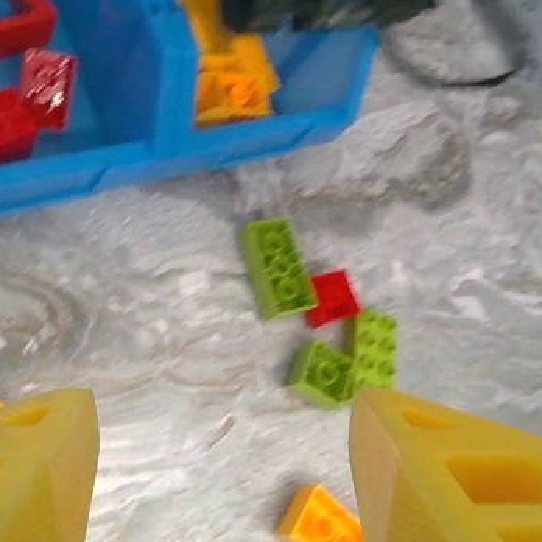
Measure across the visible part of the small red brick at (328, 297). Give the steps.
Real size ~ 3.3 cm
Edge pixels: (322, 273), (335, 321)
Size in pixels = sqrt((335 - 322)**2 + (321 - 273)**2) = 50 px
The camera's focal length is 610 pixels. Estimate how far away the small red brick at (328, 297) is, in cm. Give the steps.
Depth = focal length * real size / size in pixels = 610 * 3.3 / 50 = 40.3 cm
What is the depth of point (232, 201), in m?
0.437
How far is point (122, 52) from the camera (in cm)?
36.5
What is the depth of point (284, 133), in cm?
41.1
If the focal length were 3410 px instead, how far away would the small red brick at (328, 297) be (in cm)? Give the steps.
Depth = focal length * real size / size in pixels = 3410 * 3.3 / 50 = 225.1 cm
